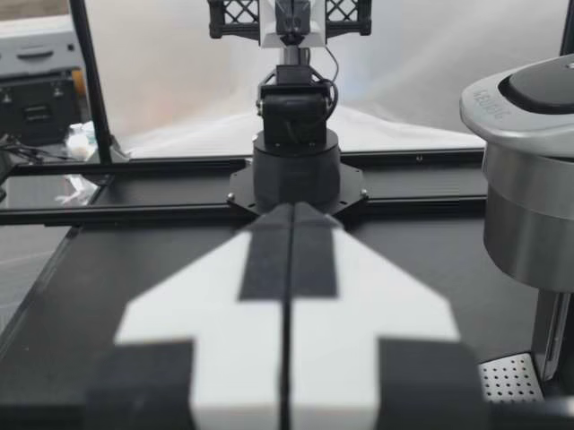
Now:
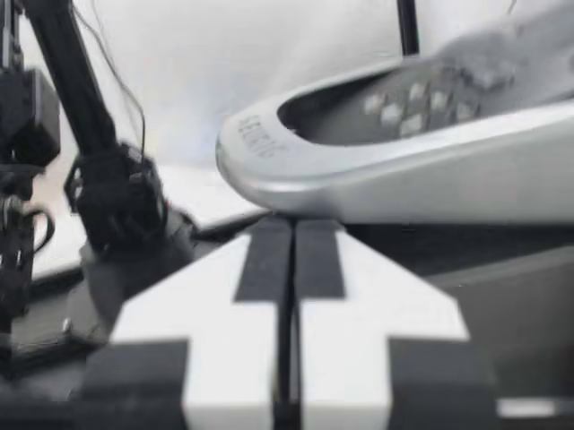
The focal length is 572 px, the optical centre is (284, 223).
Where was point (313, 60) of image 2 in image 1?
[476, 16]
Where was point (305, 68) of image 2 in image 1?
[466, 22]
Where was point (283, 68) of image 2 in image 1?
[447, 18]
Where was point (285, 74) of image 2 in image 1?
[447, 24]
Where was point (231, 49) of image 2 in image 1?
out of view
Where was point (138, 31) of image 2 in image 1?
out of view
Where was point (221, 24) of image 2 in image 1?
out of view
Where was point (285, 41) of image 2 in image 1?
out of view
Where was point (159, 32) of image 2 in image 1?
out of view
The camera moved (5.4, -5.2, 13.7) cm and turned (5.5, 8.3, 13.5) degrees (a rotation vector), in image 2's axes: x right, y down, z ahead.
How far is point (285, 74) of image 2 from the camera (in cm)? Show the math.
Same point in image 1: (447, 24)
Lens distortion: small
Without the rotation = (447, 24) rotated by (-5.5, -8.3, -13.5) degrees = (316, 66)
Disparity in x = 316 - 285 = 31 px
Pixels from centre = 316 - 284 = 32 px
Depth = (focal length * move right - pixels from centre * move ahead) / disparity = (572 * 5.4 - 32 * 13.7) / 31 = (3088.8 - 438.4) / 31 = 2650.4 / 31 = 85.5 cm
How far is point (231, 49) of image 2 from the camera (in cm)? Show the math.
Same point in image 1: out of view, so can't triangulate
Estimated depth ~ 84.2 cm
